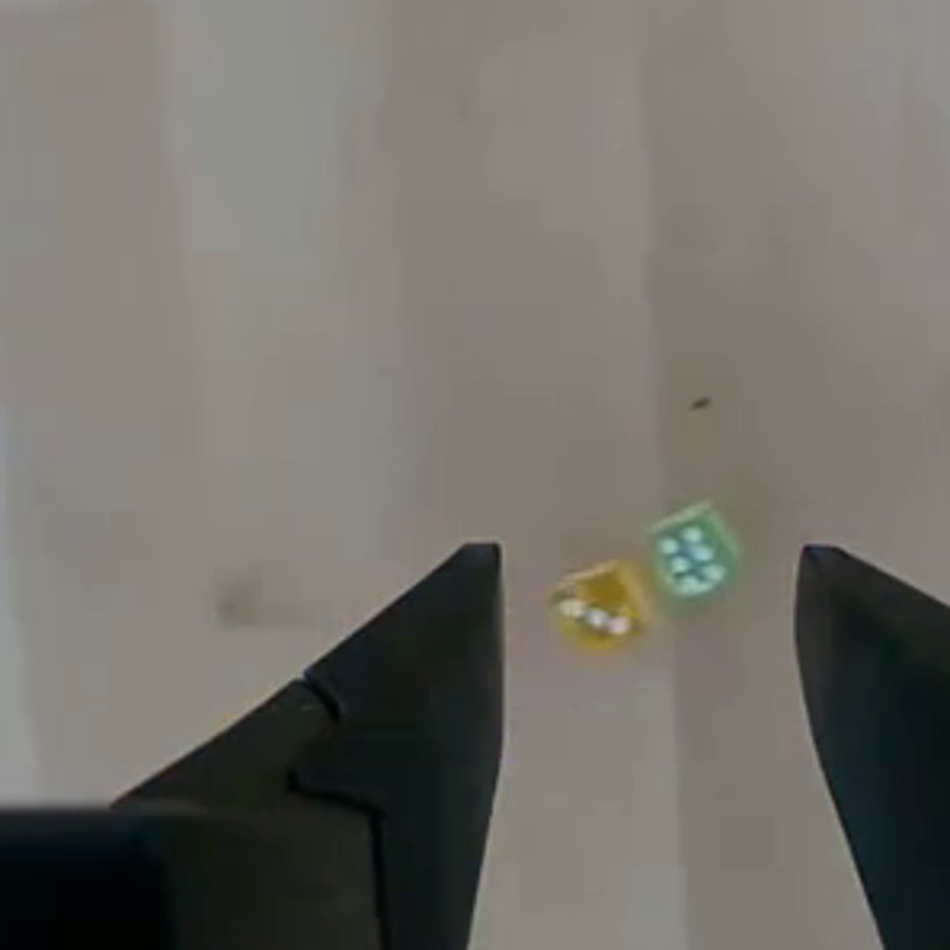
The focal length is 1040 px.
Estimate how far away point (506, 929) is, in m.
0.221
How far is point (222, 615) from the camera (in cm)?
22.1
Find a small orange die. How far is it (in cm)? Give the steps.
Pixel: (602, 599)
Edges: (557, 623), (648, 593)
Span in the image = √((648 - 557)² + (623 - 593)²) = 96 px
True span ≈ 1.9 cm
Depth = focal length × true span / span in the image = 1040 × 1.9 / 96 = 20.6 cm
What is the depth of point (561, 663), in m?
0.212
